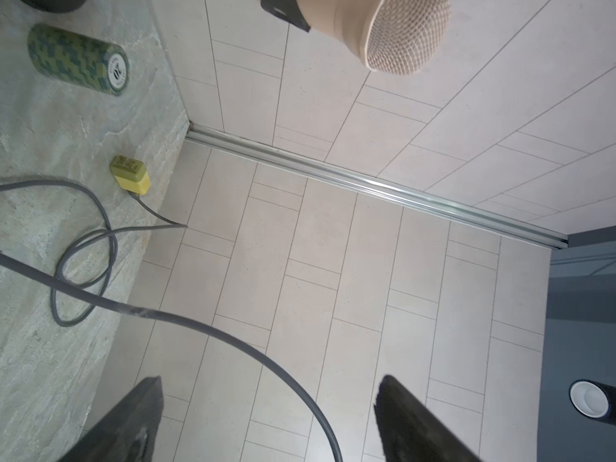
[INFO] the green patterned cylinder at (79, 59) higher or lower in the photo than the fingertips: higher
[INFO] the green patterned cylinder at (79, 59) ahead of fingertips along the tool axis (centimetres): 20
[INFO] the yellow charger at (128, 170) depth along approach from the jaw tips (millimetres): 299
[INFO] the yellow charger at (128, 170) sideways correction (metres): 0.19 to the left
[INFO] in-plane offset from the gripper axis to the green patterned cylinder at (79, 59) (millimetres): 154 to the left, 103 up
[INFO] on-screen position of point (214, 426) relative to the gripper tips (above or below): below
